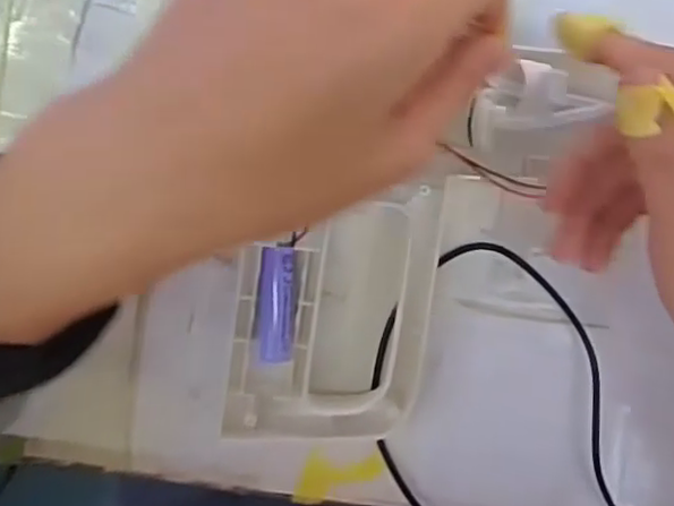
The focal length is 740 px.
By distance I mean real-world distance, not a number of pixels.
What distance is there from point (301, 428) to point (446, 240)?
0.352ft

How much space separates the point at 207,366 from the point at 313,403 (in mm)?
57

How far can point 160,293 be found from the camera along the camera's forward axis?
362mm

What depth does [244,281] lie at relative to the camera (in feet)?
1.10

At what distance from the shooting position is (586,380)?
35.7 centimetres

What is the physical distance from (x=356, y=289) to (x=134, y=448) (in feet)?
0.41

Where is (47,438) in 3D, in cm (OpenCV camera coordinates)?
(-12.9, 8.2, 37.7)

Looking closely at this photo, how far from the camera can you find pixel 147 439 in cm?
37.7

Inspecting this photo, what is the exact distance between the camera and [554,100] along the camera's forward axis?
0.29 m

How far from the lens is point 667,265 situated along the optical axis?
22.9 cm

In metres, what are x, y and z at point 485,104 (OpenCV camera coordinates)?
(0.061, -0.061, 0.293)

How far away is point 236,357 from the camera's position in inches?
13.49

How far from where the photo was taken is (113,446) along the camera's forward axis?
1.241 ft

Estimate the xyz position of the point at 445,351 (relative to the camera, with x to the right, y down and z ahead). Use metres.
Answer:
(0.056, 0.048, 0.372)

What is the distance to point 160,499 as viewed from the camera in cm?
53.5
